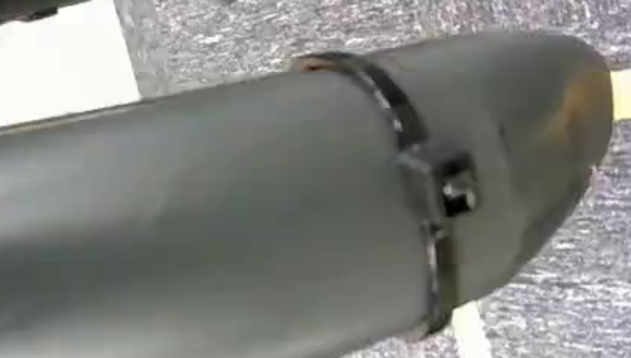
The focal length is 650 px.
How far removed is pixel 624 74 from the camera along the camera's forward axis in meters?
0.550

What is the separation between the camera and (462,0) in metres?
0.631

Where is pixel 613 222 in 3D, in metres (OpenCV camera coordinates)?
(0.276, 0.039, 0.607)

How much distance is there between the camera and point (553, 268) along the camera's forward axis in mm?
664

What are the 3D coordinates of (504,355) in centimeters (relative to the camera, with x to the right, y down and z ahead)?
(21.0, 19.4, 73.9)

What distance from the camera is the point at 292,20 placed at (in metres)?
0.787

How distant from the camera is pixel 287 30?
2.615 ft

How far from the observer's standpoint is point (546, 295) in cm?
67.9

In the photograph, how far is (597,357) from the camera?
0.665m

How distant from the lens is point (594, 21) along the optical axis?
0.553 meters

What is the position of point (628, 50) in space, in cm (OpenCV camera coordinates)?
(26.4, -10.9, 54.1)

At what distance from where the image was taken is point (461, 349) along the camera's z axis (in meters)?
0.789
